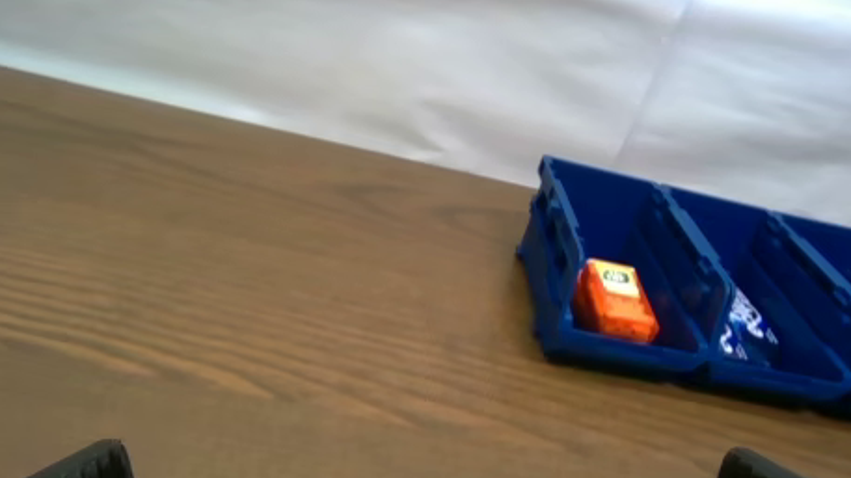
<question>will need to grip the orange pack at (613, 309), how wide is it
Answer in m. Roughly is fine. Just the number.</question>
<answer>0.05</answer>
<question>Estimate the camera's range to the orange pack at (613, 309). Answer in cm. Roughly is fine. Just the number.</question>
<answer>38</answer>
